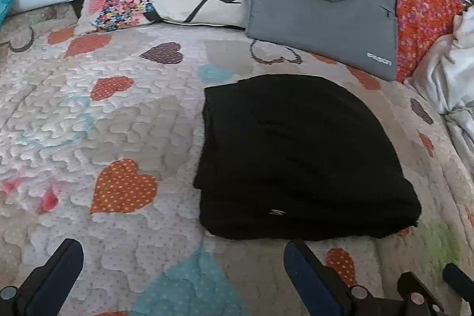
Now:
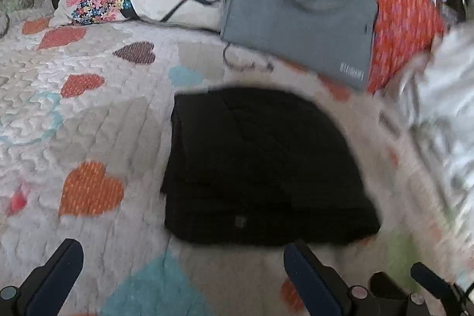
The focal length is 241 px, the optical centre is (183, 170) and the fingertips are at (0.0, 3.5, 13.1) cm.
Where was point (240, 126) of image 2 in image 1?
[271, 117]
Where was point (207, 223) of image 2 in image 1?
[241, 216]
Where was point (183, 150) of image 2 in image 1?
[215, 144]
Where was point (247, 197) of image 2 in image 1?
[283, 189]
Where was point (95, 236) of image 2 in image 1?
[127, 233]
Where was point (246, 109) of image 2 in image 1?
[275, 100]
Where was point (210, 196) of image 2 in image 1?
[244, 188]
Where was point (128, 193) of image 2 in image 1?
[161, 190]
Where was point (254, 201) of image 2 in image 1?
[290, 193]
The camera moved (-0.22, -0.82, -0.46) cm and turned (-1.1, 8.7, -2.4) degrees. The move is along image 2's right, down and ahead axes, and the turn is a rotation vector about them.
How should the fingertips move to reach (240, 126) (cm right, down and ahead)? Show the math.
In image 1: (271, 117)
Lens distortion: too large to triangulate
Depth by eye ≈ 20.3 cm
Right of the camera = (x − centre x) × depth ÷ focal length = (240 − 183) × 20.3 ÷ 241 = 4.8 cm
Down from the camera = (y − centre y) × depth ÷ focal length = (126 − 170) × 20.3 ÷ 241 = -3.7 cm
From the fingertips = (right, down, depth) − fingertips = (4.8, -3.7, 20.3) − (0.0, 3.5, 13.1) = (4.8, -7.2, 7.2) cm
If I closed now, would that point be between the fingertips? no
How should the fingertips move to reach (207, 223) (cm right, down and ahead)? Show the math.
In image 1: (241, 216)
Lens distortion: small
Corrected for the turn = (241, 216) rotated by (1.1, -8.7, 2.4) degrees = (201, 212)
Shift in y = 212 − 223 = -11 px
Pixels from centre = 212 − 170 = 42 px
Depth = (focal length × move down − pixels from centre × move ahead) ÷ shift = (241 × (-0.82) − 42 × (-0.46)) ÷ (-11) = (-197.62 − (-19.32)) ÷ (-11) = -178.3 ÷ (-11) = 16.2 cm
Right of the camera = (x − centre x) × depth ÷ focal length = (207 − 183) × 16.2 ÷ 241 = 1.6 cm
Down from the camera = (y − centre y) × depth ÷ focal length = (223 − 170) × 16.2 ÷ 241 = 3.6 cm
From the fingertips = (right, down, depth) − fingertips = (1.6, 3.6, 16.2) − (0.0, 3.5, 13.1) = (1.6, 0.1, 3.1) cm
If I closed now, would that point be between the fingertips? no
